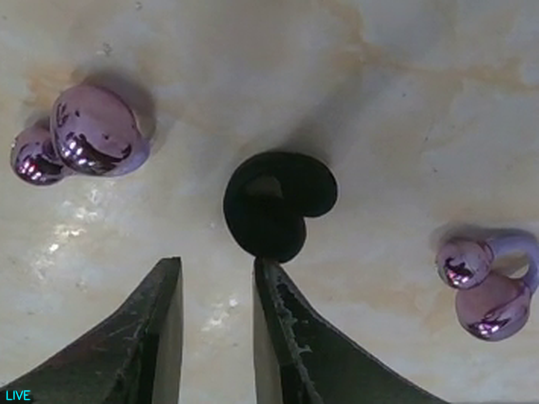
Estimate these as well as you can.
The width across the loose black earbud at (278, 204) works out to 19 mm.
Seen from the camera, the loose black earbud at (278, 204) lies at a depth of 148 mm.
